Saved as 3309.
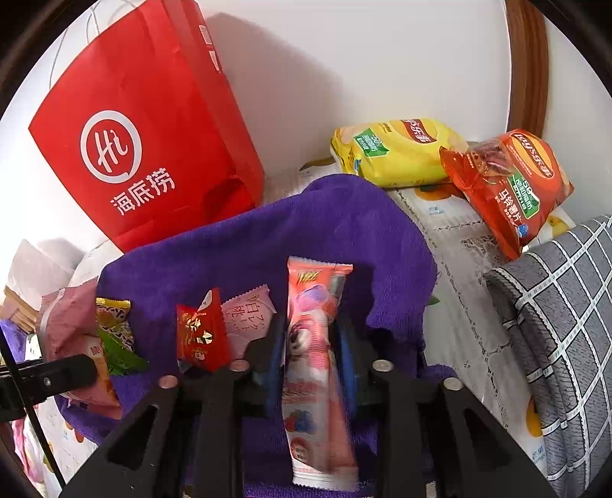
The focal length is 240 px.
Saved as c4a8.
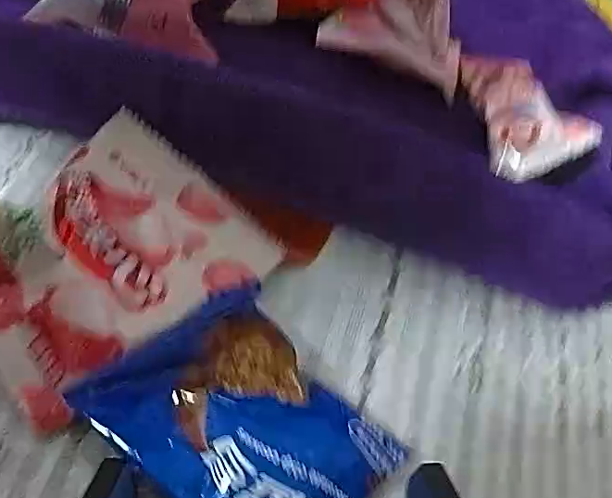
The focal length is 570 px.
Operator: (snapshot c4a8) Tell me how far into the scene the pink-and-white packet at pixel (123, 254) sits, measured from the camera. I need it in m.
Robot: 0.139 m
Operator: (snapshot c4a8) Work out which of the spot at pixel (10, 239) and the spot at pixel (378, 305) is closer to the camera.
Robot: the spot at pixel (10, 239)
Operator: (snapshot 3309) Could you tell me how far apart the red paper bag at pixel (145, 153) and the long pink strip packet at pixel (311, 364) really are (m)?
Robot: 0.226 m
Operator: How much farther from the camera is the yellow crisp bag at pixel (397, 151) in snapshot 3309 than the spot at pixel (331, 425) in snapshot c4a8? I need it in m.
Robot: 0.084 m
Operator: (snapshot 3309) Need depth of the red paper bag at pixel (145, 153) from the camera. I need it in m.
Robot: 0.166 m
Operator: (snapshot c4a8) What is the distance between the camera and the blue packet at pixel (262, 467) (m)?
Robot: 0.115 m
